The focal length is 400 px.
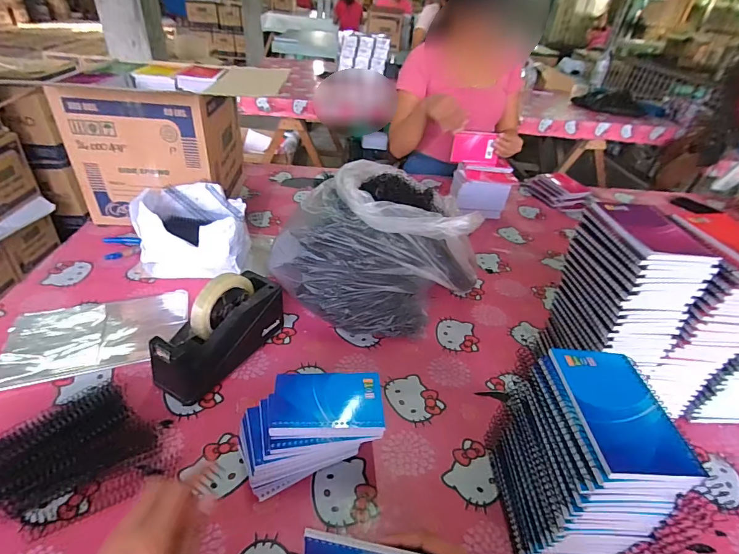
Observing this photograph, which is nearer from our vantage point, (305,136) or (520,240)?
(520,240)

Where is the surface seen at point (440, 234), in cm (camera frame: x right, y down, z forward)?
(10.2, -6.0, 57.0)

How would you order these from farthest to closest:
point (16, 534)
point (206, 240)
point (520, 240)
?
point (520, 240) → point (206, 240) → point (16, 534)

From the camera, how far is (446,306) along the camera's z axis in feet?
2.58

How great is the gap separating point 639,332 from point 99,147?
101.1 cm

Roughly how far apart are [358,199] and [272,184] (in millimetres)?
651

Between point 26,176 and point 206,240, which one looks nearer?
point 206,240

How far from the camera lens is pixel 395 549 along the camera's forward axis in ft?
1.22

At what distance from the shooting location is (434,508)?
47.8cm

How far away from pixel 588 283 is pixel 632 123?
2.36 m

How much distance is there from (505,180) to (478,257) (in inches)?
13.78

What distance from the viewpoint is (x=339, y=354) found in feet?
2.19

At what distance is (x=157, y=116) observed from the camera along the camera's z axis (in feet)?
2.61

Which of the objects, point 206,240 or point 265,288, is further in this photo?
point 206,240

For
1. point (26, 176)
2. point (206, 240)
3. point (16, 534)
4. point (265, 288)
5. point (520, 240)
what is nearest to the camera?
point (16, 534)

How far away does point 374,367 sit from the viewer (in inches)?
25.59

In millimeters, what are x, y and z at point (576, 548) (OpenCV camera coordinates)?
(216, 283, 417)

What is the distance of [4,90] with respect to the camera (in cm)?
185.9

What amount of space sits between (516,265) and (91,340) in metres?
0.86

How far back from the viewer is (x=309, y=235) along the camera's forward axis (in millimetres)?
664

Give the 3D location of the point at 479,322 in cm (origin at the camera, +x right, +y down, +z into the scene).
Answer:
(20.8, 8.6, 75.4)

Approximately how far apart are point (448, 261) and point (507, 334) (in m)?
0.17

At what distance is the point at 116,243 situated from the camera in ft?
2.86
